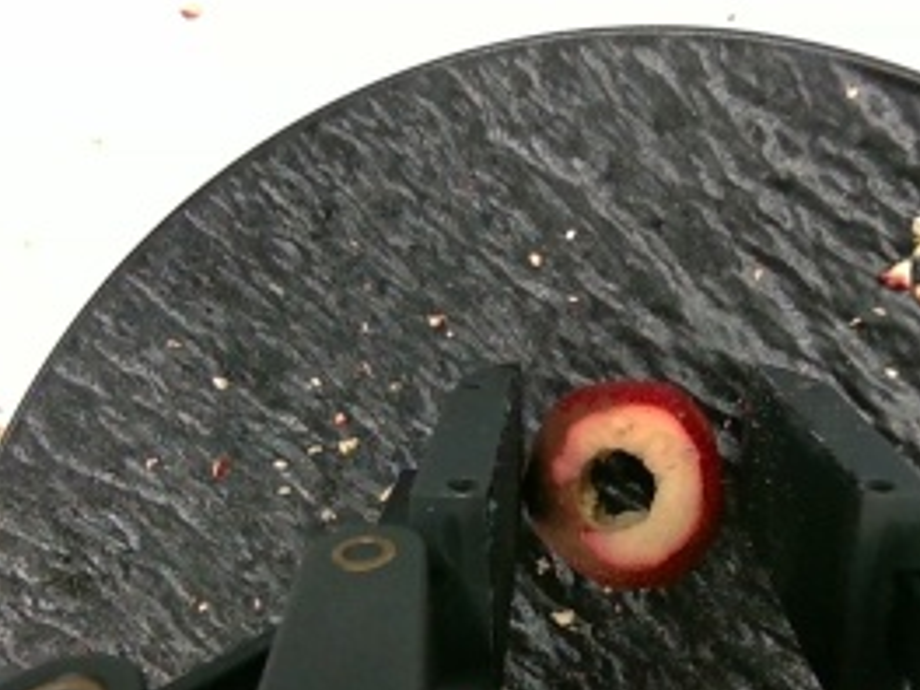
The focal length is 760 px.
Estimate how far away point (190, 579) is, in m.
0.12
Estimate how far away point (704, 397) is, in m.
0.12
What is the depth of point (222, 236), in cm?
12.0
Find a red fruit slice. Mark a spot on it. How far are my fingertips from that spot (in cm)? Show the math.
Where the fingertips would meet: pixel (628, 404), depth ≈ 11.2 cm
Red fruit slice: pixel (624, 443), depth ≈ 10.2 cm
Forward = object depth - fingertip depth = 10.2 - 11.2 = -1.0 cm
Right of the fingertips ≈ -0.1 cm
Down from the fingertips ≈ 0.5 cm
Total distance = sqrt(forward^2 + right^2 + down^2) = sqrt((-1.0)^2 + (-0.1)^2 + 0.5^2) = 1.1 cm
